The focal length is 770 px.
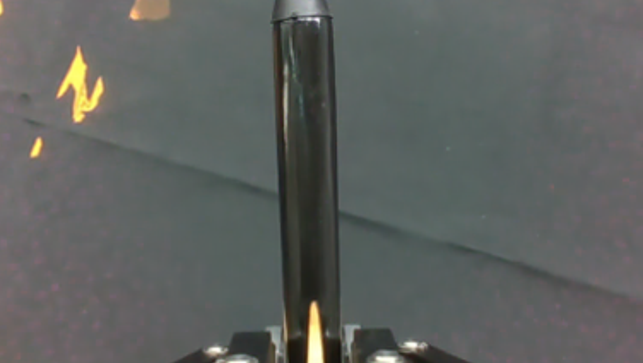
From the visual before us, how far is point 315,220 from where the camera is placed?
0.159m

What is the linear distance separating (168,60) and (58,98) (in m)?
0.052

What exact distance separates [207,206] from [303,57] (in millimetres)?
206

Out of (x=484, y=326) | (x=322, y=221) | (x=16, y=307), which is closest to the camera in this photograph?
(x=322, y=221)

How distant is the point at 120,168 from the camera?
0.353 m

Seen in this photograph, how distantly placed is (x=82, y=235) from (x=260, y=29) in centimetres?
12.5

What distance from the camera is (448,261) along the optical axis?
36.8 cm

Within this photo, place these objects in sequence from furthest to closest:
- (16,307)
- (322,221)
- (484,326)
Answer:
(484,326)
(16,307)
(322,221)

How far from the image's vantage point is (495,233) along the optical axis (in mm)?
371

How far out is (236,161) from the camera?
36.0 centimetres

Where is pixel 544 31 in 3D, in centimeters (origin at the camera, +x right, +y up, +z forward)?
(11.2, 7.5, 38.3)

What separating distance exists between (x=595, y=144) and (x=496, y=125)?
51mm

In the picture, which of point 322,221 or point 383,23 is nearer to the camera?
point 322,221

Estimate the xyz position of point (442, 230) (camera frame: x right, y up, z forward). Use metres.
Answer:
(0.057, -0.023, 0.369)

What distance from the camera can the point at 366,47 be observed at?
14.64 inches

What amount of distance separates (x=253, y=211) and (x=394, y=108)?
3.28 inches

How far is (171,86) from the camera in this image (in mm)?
359

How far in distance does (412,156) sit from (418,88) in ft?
0.111

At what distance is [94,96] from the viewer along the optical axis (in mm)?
354

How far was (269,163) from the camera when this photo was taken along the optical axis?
36.2 centimetres

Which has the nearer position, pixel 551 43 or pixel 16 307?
pixel 16 307

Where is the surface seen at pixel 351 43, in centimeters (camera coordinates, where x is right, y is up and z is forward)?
(1.5, 6.7, 37.1)

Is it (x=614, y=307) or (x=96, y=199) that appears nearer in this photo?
(x=96, y=199)
